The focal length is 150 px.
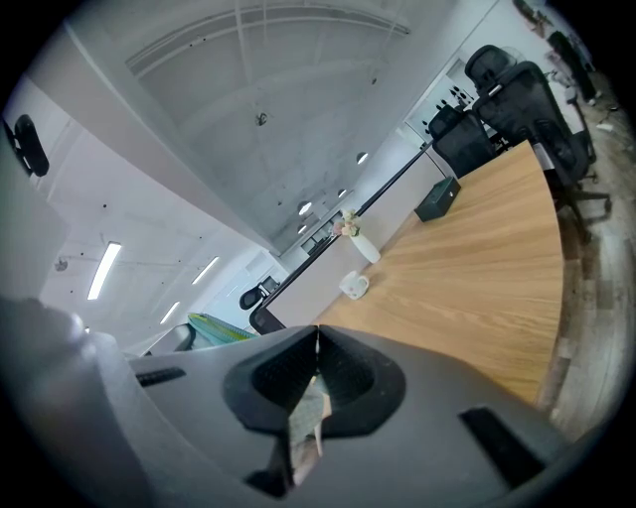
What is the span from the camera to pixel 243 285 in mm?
4737

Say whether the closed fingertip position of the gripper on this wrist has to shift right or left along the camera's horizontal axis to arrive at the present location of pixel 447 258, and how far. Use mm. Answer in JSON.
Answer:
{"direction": "right", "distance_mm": 371}

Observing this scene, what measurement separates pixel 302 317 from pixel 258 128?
346.9 cm

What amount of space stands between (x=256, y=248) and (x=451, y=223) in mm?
5237

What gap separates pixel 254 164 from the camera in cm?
314.2

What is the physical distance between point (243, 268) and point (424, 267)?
5.275m

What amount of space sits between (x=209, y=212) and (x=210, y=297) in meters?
4.365

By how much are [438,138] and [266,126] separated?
3084 millimetres

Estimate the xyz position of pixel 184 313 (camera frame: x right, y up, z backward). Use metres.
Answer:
(-4.806, -2.198, -4.121)

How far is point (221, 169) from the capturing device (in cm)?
256.7

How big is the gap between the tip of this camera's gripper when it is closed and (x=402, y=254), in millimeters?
615

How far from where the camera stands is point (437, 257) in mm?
386

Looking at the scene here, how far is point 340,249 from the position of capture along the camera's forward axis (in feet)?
2.709

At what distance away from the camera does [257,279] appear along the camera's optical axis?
16.058ft

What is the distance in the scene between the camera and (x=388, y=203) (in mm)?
908

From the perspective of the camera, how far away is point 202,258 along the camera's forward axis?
4.130 metres

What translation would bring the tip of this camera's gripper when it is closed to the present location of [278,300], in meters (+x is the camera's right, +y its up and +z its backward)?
(-0.200, -0.200, -0.649)

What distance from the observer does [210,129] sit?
5.558 ft

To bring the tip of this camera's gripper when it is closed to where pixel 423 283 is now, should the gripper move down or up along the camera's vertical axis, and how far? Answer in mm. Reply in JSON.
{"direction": "down", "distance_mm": 33}

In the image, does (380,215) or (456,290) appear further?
(380,215)

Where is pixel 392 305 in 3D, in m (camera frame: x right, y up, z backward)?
(0.218, -0.157, -0.404)

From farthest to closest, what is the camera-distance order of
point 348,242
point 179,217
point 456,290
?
1. point 179,217
2. point 348,242
3. point 456,290

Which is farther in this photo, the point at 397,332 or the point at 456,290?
the point at 397,332

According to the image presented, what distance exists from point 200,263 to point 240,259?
53.60 inches

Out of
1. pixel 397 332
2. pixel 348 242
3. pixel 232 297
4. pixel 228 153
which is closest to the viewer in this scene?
pixel 397 332

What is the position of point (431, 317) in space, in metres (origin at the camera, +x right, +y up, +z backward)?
(0.241, -0.138, -0.259)
